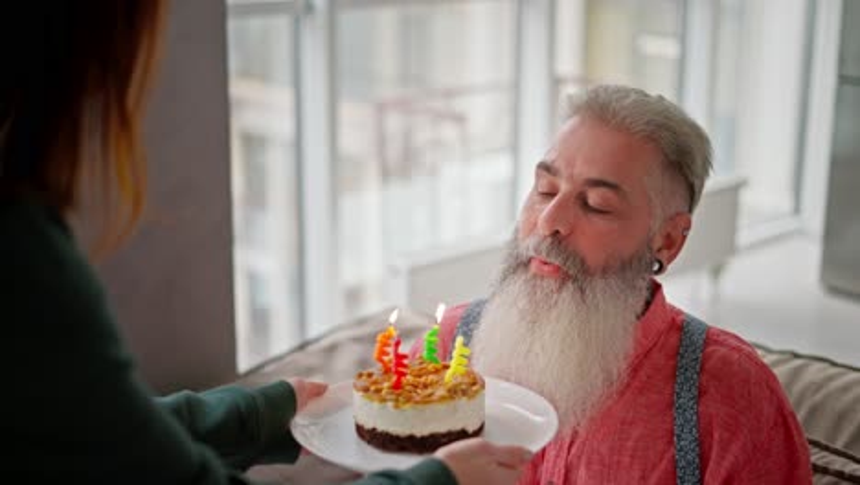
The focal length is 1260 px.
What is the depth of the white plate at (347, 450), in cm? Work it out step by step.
Edge pixels: (289, 427), (558, 420)
Real size ≈ 31.9 cm
Size in pixels = sqrt((558 - 289)^2 + (427 - 420)^2) = 269 px
Distance from the camera = focal length * real size / size in pixels = 1260 * 31.9 / 269 = 149.4 cm
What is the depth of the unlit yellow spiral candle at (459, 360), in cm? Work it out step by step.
Edge pixels: (463, 336), (448, 384)
Real size ≈ 6.2 cm
Size in pixels = sqrt((463 - 448)^2 + (384 - 336)^2) = 50 px
Distance from the camera = focal length * real size / size in pixels = 1260 * 6.2 / 50 = 156.2 cm
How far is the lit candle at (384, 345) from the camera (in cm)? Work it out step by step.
Edge pixels: (394, 309), (382, 372)
Real size ≈ 8.0 cm
Size in pixels = sqrt((394 - 382)^2 + (372 - 309)^2) = 64 px
Distance from the camera = focal length * real size / size in pixels = 1260 * 8.0 / 64 = 157.5 cm
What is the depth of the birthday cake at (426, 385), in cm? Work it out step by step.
Edge pixels: (353, 388), (485, 388)
Real size ≈ 15.4 cm
Size in pixels = 485 - 353 = 132 px
Distance from the camera = focal length * real size / size in pixels = 1260 * 15.4 / 132 = 147.0 cm
